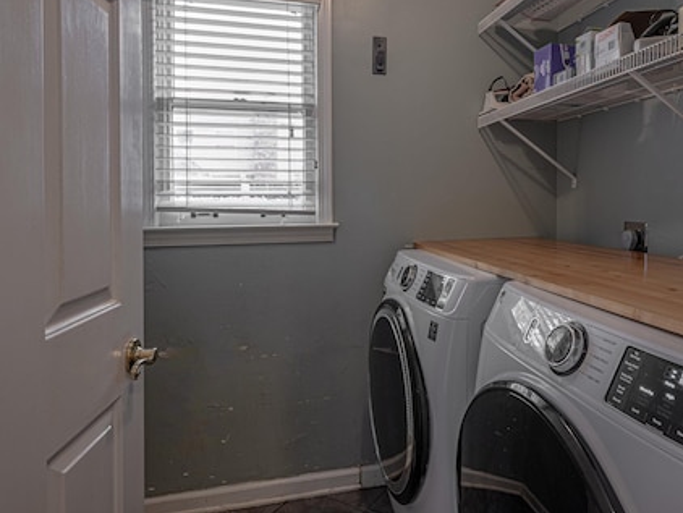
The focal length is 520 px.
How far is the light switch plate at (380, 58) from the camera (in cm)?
215.8
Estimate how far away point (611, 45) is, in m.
1.454
